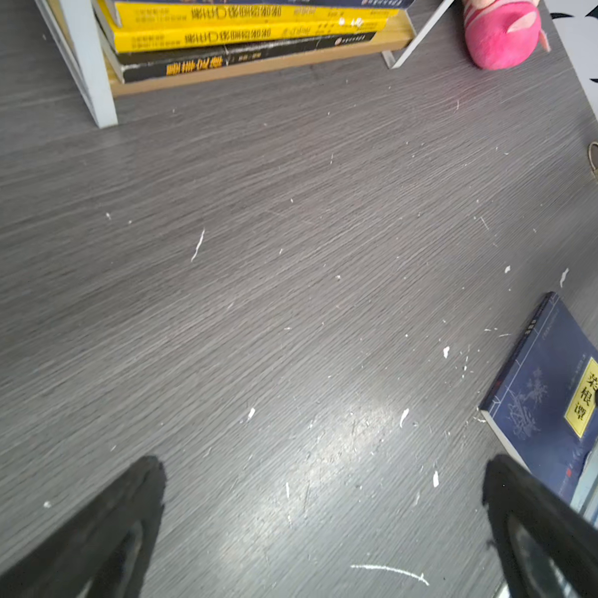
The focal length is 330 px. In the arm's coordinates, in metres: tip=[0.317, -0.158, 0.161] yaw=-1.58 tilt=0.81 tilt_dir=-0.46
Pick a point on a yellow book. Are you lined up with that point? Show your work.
Yellow book: at (168, 38)
Going straight down, the gripper lands at: (227, 418)
Offset right in the picture ≈ -0.057 m
Offset up in the picture ≈ 0.201 m
Picture right, in the arm's axes = (cos(yaw), sin(yaw)) = (cos(-1.58), sin(-1.58)) = (-0.009, -1.000)
Picture up, in the arm's axes = (-sin(yaw), cos(yaw)) = (1.000, -0.009)
Move = offset right × picture right + offset up × picture up = -0.057 × (-0.009, -1.000) + 0.201 × (1.000, -0.009) = (0.202, 0.055) m
New position = tip + move = (0.317, -0.158) + (0.202, 0.055) = (0.519, -0.103) m
Length of the move = √(0.202² + 0.055²) = 0.209 m
Lined up (within 0.02 m)? 0.209 ≥ 0.02, so no
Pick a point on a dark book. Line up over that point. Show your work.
Dark book: at (138, 65)
Going straight down, the gripper lands at: (227, 418)
Offset right in the picture ≈ -0.071 m
Offset up in the picture ≈ 0.187 m
Picture right, in the arm's axes = (cos(yaw), sin(yaw)) = (cos(-1.58), sin(-1.58)) = (-0.009, -1.000)
Picture up, in the arm's axes = (-sin(yaw), cos(yaw)) = (1.000, -0.009)
Move = offset right × picture right + offset up × picture up = -0.071 × (-0.009, -1.000) + 0.187 × (1.000, -0.009) = (0.188, 0.069) m
New position = tip + move = (0.317, -0.158) + (0.188, 0.069) = (0.505, -0.089) m
Length of the move = √(0.188² + 0.069²) = 0.200 m
Lined up before moving (within 0.02 m)? 0.200 ≥ 0.02, so no
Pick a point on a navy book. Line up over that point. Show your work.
Navy book: at (537, 407)
Going straight down, the gripper lands at: (227, 418)
Offset right in the picture ≈ 0.319 m
Offset up in the picture ≈ -0.006 m (measured parallel to the ground, though from here the point appears above the landing spot)
Picture right, in the arm's axes = (cos(yaw), sin(yaw)) = (cos(-1.58), sin(-1.58)) = (-0.009, -1.000)
Picture up, in the arm's axes = (-sin(yaw), cos(yaw)) = (1.000, -0.009)
Move = offset right × picture right + offset up × picture up = 0.319 × (-0.009, -1.000) + (-0.006) × (1.000, -0.009) = (-0.009, -0.319) m
New position = tip + move = (0.317, -0.158) + (-0.009, -0.319) = (0.308, -0.477) m
Length of the move = √((-0.009)² + (-0.319)²) = 0.319 m
Lined up before moving (within 0.02 m)? 0.319 ≥ 0.02, so no
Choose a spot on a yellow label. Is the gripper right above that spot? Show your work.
Yellow label: at (580, 409)
Going straight down, the gripper lands at: (227, 418)
Offset right in the picture ≈ 0.395 m
Offset up in the picture ≈ -0.011 m (measured parallel to the ground, though from here the point appears above the landing spot)
Picture right, in the arm's axes = (cos(yaw), sin(yaw)) = (cos(-1.58), sin(-1.58)) = (-0.009, -1.000)
Picture up, in the arm's axes = (-sin(yaw), cos(yaw)) = (1.000, -0.009)
Move = offset right × picture right + offset up × picture up = 0.395 × (-0.009, -1.000) + (-0.011) × (1.000, -0.009) = (-0.015, -0.395) m
New position = tip + move = (0.317, -0.158) + (-0.015, -0.395) = (0.302, -0.553) m
Length of the move = √((-0.015)² + (-0.395)²) = 0.395 m
Lined up (within 0.02 m)? 0.395 ≥ 0.02, so no
